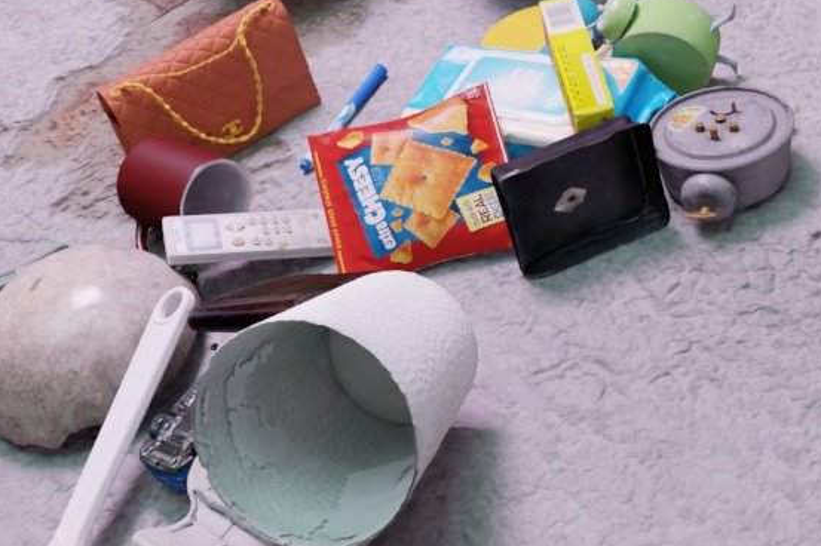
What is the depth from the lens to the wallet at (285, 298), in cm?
94.7
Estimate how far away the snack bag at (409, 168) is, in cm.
101.2
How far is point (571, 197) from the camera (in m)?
0.94
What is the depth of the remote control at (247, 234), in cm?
104.1
